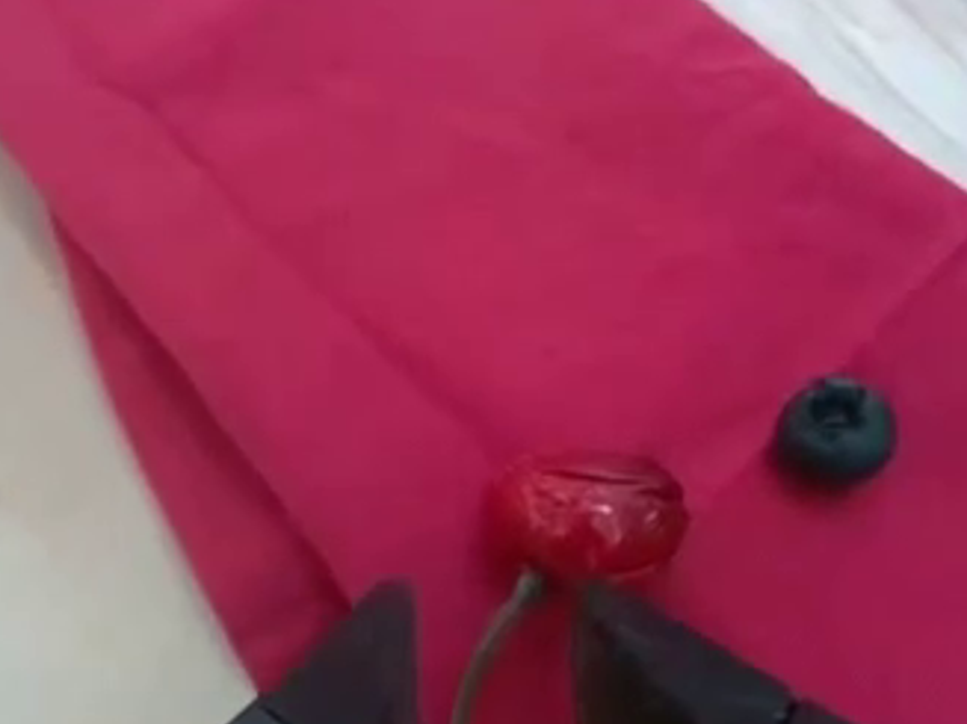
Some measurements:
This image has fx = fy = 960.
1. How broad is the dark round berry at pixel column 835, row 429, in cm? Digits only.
1.5
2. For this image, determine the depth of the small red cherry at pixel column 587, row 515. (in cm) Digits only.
11.5
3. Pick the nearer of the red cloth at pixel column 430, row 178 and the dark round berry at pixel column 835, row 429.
dark round berry
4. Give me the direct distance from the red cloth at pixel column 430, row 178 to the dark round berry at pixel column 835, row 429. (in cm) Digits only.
7.3
